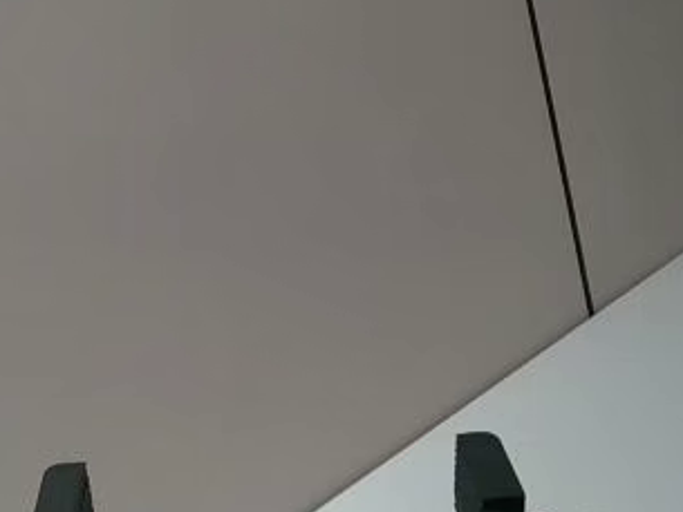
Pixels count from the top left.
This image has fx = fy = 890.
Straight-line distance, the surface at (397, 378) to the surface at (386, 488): 2.1 in.
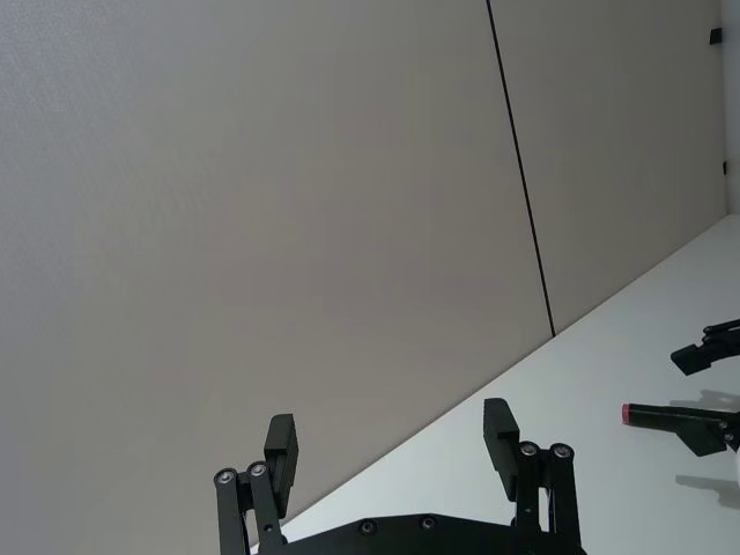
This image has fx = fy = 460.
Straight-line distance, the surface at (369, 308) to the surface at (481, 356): 5.8 in.
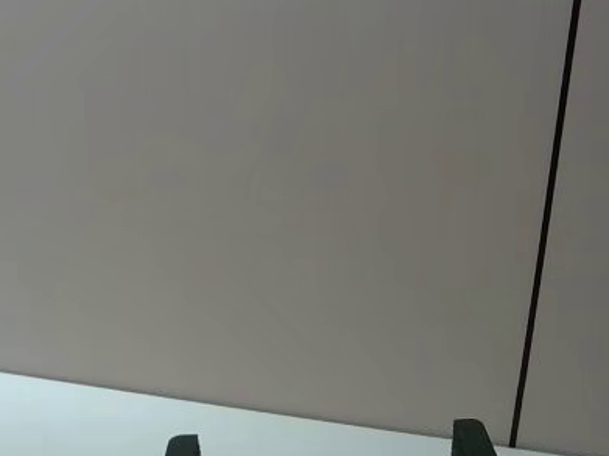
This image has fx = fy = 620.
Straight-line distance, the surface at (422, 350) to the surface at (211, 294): 6.1 in.
